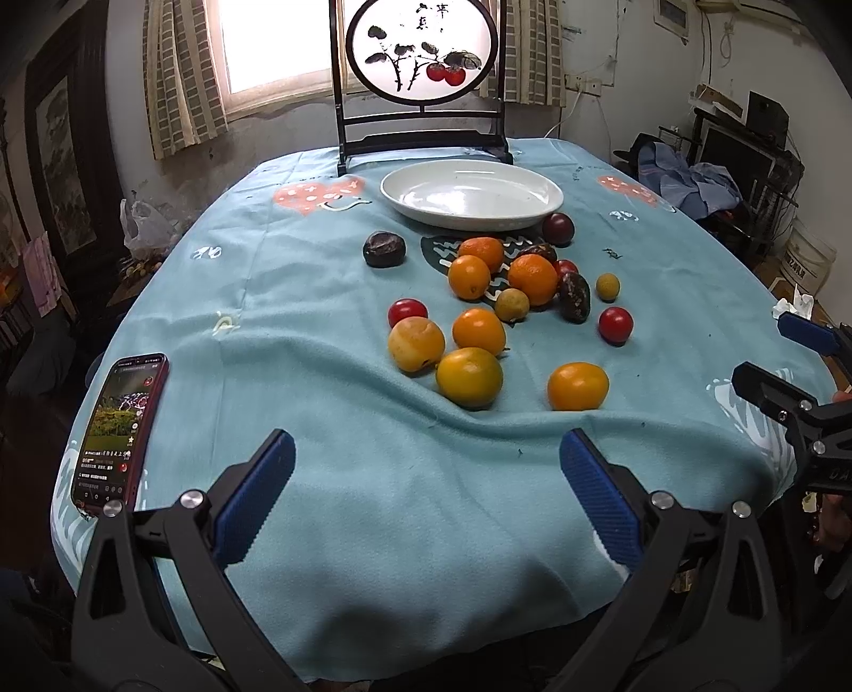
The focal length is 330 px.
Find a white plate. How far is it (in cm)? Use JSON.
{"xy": [448, 193], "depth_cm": 45.7}
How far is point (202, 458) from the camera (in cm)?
17.7
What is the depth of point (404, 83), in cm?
52.4
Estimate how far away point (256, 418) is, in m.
0.205
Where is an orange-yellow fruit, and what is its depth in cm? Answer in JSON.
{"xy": [477, 328], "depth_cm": 22.5}
